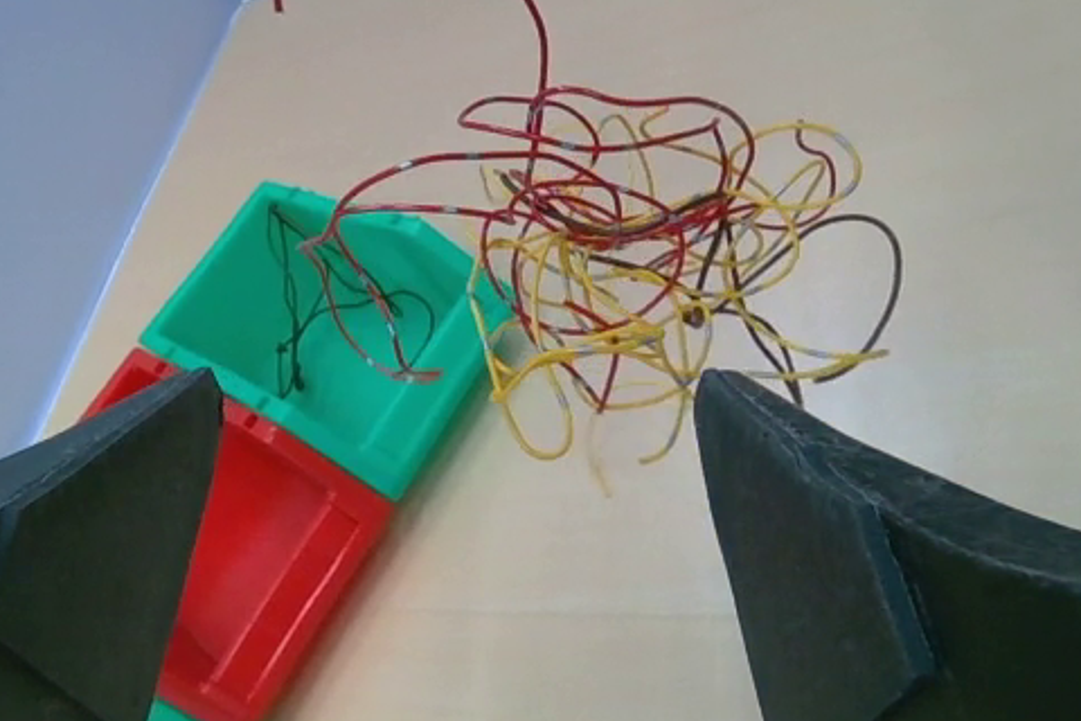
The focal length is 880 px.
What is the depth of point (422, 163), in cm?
59.4
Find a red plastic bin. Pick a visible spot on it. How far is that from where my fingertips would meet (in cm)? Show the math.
Where the fingertips would meet: pixel (455, 385), depth ≈ 14.9 cm
Red plastic bin: pixel (266, 496), depth ≈ 48.3 cm
Forward = object depth − fingertip depth = 48.3 − 14.9 = 33.4 cm
Right of the fingertips ≈ -11.7 cm
Down from the fingertips ≈ 9.8 cm
Straight-line distance = √(forward² + right² + down²) = √(33.4² + (-11.7)² + 9.8²) = 36.7 cm
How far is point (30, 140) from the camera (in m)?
0.67
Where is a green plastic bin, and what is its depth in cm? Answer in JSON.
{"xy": [386, 429], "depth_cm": 41.7}
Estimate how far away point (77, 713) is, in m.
0.10
